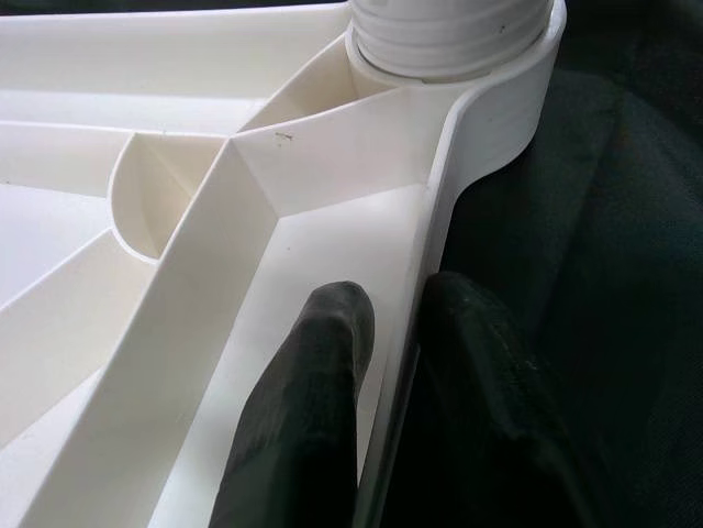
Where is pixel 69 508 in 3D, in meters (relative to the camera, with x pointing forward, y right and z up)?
(0.091, -0.057, -0.051)

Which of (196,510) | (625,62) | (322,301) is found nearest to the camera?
(322,301)

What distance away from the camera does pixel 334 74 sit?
4.86 inches

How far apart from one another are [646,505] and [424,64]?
9.8cm

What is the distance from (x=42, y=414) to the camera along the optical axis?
0.371 feet

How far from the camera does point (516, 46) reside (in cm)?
10.0

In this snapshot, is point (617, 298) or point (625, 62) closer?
point (617, 298)

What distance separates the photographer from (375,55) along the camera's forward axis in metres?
0.106

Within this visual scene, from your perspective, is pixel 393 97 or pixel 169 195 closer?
pixel 393 97

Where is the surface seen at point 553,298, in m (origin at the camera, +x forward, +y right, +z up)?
(0.108, 0.048, -0.010)

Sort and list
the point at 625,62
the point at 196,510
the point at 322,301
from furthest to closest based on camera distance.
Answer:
the point at 625,62
the point at 196,510
the point at 322,301

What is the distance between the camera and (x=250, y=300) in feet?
0.447

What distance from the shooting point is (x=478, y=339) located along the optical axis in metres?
0.068

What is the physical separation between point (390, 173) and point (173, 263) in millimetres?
63

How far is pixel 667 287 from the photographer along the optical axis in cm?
10.2

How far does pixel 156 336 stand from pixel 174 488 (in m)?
0.036

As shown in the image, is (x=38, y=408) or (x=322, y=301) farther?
(x=38, y=408)

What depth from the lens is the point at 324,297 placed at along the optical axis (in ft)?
0.268

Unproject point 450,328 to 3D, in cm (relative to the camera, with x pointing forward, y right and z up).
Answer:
(7.5, 1.6, -1.1)

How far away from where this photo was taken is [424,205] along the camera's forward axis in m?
0.096

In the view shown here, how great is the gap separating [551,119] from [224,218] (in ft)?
0.333

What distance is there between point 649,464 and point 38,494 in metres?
0.114

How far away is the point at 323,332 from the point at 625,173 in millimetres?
99
